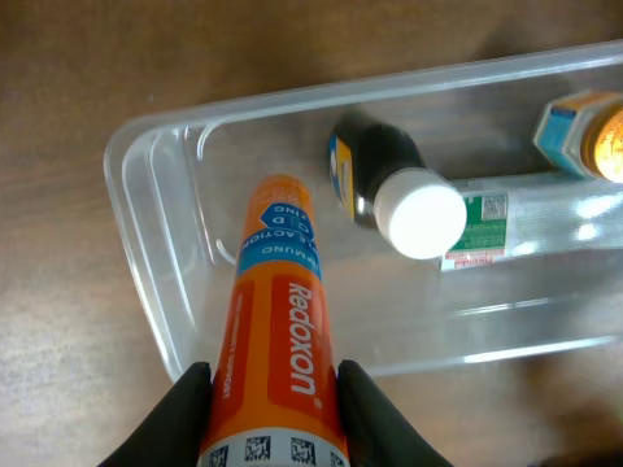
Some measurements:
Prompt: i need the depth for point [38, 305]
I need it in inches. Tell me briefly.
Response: From the lens, point [38, 305] is about 11.1 inches away.

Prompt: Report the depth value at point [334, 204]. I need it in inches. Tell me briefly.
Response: The photo places point [334, 204] at a depth of 10.8 inches.

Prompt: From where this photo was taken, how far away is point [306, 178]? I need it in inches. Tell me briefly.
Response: Point [306, 178] is at a depth of 10.5 inches.

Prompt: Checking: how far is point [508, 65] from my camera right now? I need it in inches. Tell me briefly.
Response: Along the camera's viewing axis, point [508, 65] is 6.1 inches out.

